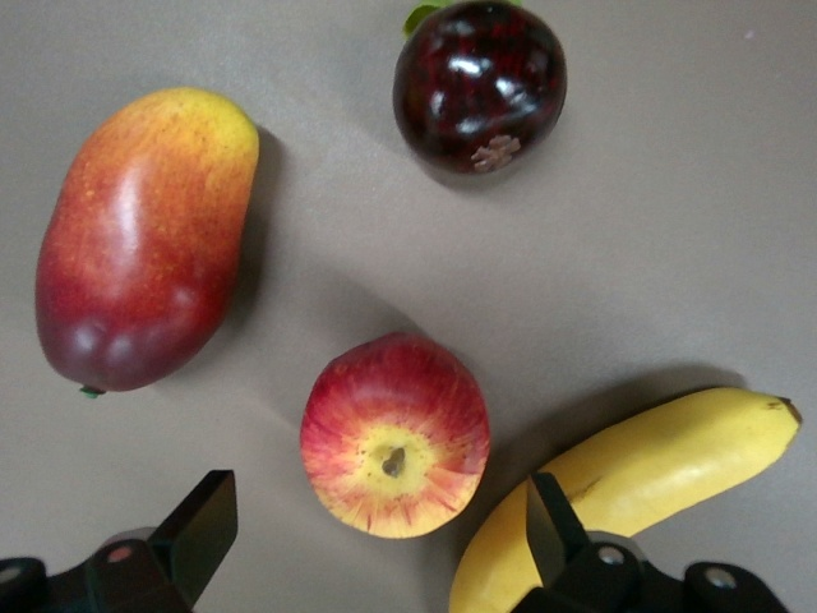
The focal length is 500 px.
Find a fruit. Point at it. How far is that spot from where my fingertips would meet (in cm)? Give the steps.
Where the fingertips would meet: pixel (381, 499), depth: about 16.4 cm
Fruit: pixel (396, 437), depth: about 16.6 cm
Ahead = object depth - fingertip depth = 16.6 - 16.4 = 0.2 cm
Right of the fingertips: about 0.5 cm
Down from the fingertips: about -2.0 cm
Distance = sqrt(ahead^2 + right^2 + down^2) = sqrt(0.2^2 + 0.5^2 + (-2.0)^2) = 2.1 cm
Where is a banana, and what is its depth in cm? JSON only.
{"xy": [696, 446], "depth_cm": 19.4}
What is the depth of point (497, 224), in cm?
21.8
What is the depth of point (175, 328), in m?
0.179
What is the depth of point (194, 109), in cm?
17.0
